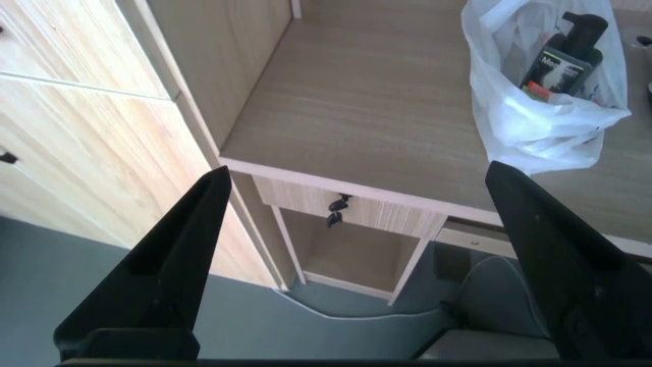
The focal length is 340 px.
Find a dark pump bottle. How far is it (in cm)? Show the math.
Pixel: (568, 59)
Opposite edges: (546, 44), (591, 73)
Size in the image = sqrt((591 - 546)^2 + (73 - 44)^2) = 54 px
Physical size ≈ 5.7 cm
Depth = focal length * physical size / size in the image = 340 * 5.7 / 54 = 35.9 cm
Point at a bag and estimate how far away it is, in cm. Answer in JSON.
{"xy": [542, 137], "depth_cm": 35.1}
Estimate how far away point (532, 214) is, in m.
0.101
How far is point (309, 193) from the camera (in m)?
0.453
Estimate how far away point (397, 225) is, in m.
0.474
